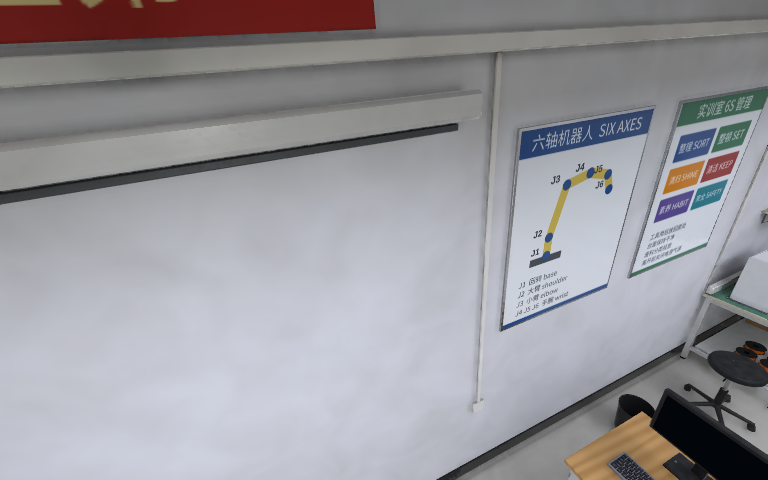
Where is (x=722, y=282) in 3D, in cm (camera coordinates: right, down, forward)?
(311.7, 39.1, 283.2)

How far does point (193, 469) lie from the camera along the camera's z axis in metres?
1.403

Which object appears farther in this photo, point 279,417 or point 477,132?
point 279,417

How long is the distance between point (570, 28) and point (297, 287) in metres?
1.562

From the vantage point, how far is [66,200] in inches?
34.44

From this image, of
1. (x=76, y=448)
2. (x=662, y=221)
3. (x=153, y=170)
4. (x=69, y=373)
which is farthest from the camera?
(x=662, y=221)

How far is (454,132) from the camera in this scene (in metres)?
1.261

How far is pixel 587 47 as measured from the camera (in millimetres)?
1351

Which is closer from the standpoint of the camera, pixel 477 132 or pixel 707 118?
pixel 477 132

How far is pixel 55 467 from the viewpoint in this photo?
1.155 meters

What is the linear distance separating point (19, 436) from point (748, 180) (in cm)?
444.1

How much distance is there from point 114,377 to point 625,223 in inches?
107.51

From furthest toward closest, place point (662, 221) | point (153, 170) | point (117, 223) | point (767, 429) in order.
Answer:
point (767, 429) → point (662, 221) → point (117, 223) → point (153, 170)

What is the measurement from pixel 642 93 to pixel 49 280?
258.9 centimetres

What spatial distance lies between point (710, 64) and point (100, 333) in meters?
3.122

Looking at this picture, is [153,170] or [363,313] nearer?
[153,170]

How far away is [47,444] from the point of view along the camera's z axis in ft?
3.649

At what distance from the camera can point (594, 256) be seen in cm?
195.2

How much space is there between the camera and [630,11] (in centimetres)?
136.6

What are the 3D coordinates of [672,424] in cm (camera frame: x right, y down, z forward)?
(147.5, 94.4, 157.3)

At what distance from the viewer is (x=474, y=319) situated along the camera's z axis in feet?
5.772

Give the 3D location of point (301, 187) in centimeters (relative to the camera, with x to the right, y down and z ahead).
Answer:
(-29.8, -19.0, 111.0)

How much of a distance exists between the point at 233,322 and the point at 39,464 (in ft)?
2.763
